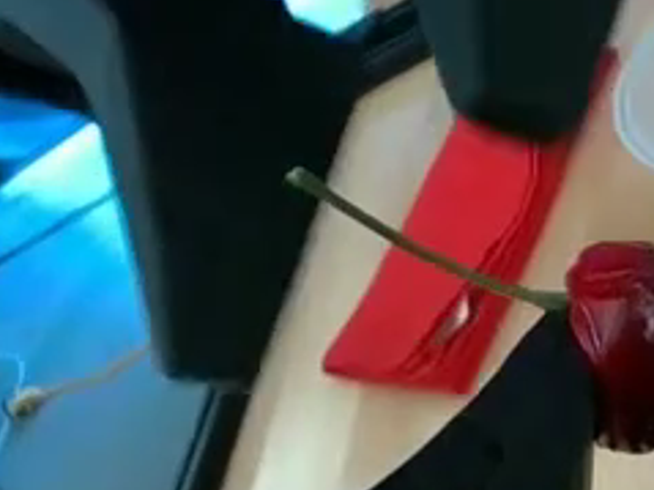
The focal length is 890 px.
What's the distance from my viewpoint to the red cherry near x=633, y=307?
I'd estimate 0.088 m.
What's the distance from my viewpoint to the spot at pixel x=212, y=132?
I'd estimate 0.134 m.
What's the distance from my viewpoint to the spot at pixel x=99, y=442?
I'd estimate 2.710 m.
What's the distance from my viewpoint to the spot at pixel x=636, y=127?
I'd estimate 0.320 m.
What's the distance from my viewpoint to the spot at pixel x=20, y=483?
I'd estimate 2.898 m.
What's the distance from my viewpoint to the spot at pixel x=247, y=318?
I'd estimate 0.125 m.
